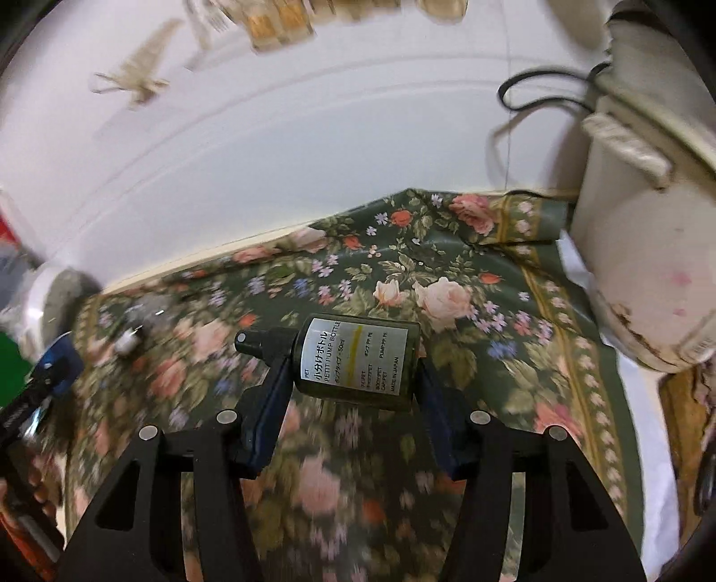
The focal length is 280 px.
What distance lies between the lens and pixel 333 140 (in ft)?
0.820

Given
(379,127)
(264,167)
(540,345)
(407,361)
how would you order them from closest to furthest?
(407,361) → (540,345) → (379,127) → (264,167)

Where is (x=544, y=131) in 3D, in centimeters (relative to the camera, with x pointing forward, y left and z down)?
(21.9, -23.0, -19.3)

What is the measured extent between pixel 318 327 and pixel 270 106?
0.762 feet

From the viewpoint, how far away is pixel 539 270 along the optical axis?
23.4cm

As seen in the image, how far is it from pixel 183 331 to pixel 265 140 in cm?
25.6

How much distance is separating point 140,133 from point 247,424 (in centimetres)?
33.6

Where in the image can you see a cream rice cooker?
(648,250)

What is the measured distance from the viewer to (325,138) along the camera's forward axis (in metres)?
0.247

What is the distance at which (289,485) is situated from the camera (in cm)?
18.3

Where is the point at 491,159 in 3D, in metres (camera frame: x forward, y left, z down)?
(0.260, -0.164, -0.158)

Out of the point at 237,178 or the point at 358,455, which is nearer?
the point at 358,455

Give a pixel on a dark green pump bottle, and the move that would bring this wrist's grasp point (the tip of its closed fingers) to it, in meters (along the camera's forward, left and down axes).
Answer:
(358, 363), offset (-0.026, -0.002, -0.010)

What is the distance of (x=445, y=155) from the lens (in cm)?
26.2

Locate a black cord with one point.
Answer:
[502,92]

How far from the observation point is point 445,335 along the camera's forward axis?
0.772 feet

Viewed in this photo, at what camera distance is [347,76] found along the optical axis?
0.641 feet

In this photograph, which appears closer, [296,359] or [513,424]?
[296,359]

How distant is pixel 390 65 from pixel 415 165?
0.118 metres

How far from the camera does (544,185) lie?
0.277 meters
